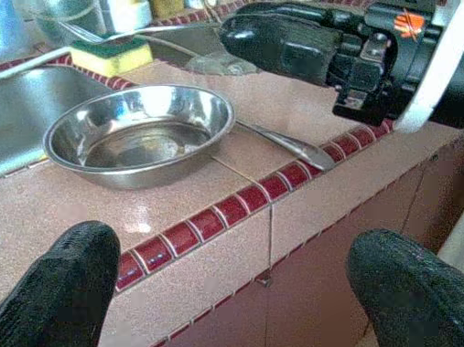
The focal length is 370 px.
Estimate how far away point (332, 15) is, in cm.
18.2
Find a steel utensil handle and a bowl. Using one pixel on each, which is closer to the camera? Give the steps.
Steel utensil handle: pixel (287, 144), depth ≈ 28.3 cm
Bowl: pixel (140, 129), depth ≈ 33.3 cm
Depths: 28.3 < 33.3
Closer to the camera: steel utensil handle
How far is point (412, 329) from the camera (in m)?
0.074
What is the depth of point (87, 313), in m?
0.080
